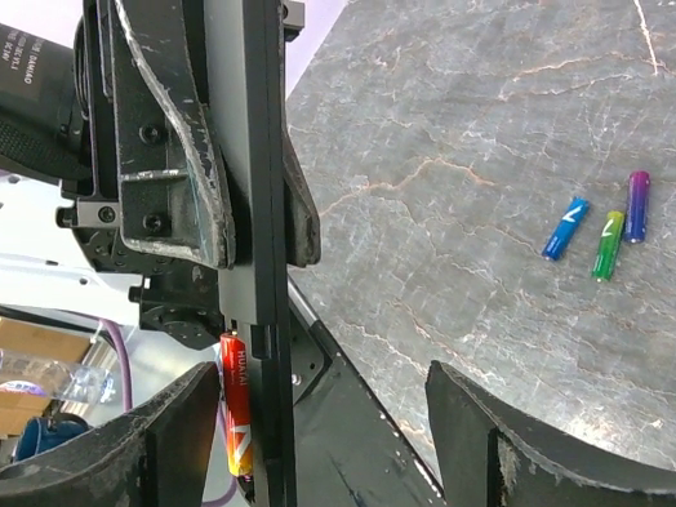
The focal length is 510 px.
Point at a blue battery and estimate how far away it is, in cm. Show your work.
Location: (578, 207)
Endpoints: (549, 258), (583, 199)
Size in pixels = √((583 − 549)² + (258 − 199)²) = 68 px
True size ≈ 4.3 cm
Depth = focal length × true size ÷ size in pixels = 510 × 4.3 ÷ 68 = 32.2 cm
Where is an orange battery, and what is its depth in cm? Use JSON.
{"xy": [234, 351], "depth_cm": 14.0}
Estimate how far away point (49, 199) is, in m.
0.305
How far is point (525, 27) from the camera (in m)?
0.399
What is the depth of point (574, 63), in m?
0.359
